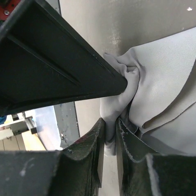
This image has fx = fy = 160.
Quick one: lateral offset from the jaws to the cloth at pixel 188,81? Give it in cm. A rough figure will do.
right: 5 centimeters

